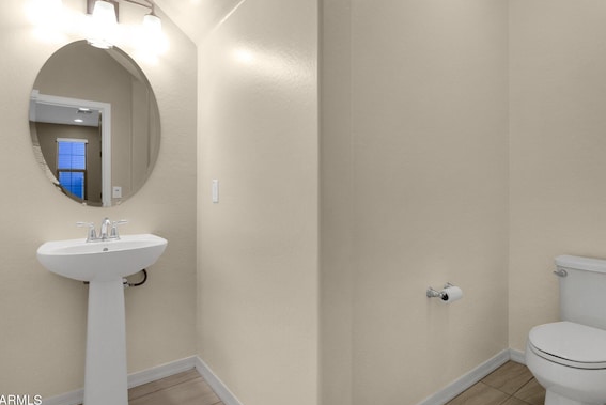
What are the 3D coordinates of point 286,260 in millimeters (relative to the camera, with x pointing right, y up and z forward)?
(-68, -245, 1455)

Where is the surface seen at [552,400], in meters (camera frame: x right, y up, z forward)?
(1.13, -0.89, 1.55)

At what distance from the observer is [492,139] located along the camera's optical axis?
6.78 feet

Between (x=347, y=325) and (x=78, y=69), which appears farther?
(x=78, y=69)

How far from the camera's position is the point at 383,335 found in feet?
5.00

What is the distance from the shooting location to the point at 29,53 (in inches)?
68.3

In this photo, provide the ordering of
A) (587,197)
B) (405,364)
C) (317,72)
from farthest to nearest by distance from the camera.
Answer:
(587,197) → (405,364) → (317,72)

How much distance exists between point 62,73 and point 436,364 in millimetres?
2517

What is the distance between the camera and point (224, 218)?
6.41ft

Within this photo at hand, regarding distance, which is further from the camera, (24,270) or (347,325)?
(24,270)

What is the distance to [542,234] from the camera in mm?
2084

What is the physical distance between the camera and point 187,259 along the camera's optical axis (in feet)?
7.46

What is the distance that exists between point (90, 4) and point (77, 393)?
2162mm

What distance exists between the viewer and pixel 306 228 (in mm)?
1331

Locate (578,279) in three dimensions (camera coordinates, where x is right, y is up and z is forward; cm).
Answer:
(147, -41, 180)

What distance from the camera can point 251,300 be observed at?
1703mm

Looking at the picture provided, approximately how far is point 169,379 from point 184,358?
15 centimetres

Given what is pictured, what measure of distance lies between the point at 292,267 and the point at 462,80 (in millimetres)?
1405

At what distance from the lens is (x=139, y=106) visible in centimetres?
206

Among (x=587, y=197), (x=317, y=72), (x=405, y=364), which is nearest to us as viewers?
(x=317, y=72)

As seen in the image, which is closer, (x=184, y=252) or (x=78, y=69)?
(x=78, y=69)

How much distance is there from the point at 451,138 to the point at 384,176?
22.9 inches

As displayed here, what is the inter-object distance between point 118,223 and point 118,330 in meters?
0.58
